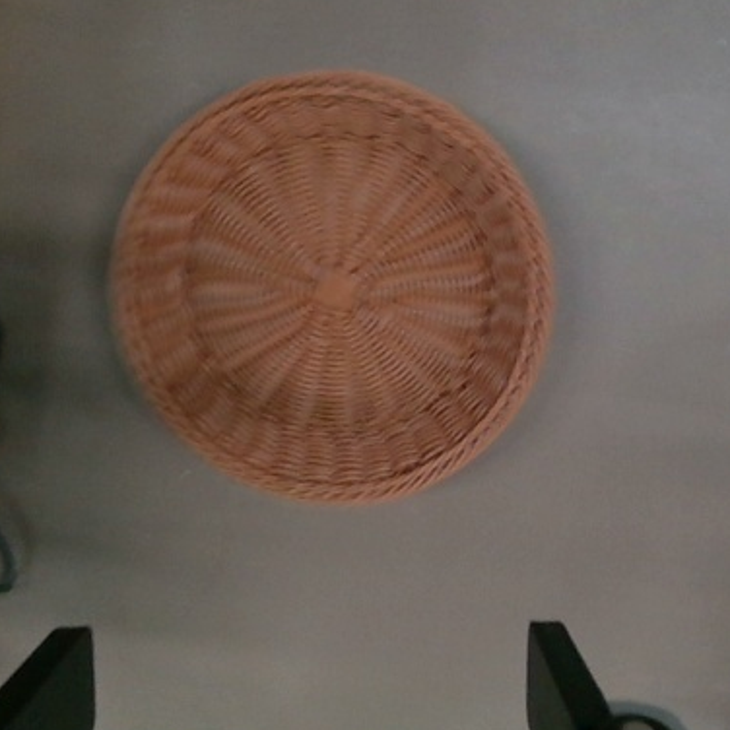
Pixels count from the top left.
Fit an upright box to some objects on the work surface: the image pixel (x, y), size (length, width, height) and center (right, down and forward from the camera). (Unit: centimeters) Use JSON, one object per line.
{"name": "brown wicker basket", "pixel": [331, 286], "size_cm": [29.0, 28.9, 5.0], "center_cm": [-2.2, -5.1, 53.8]}

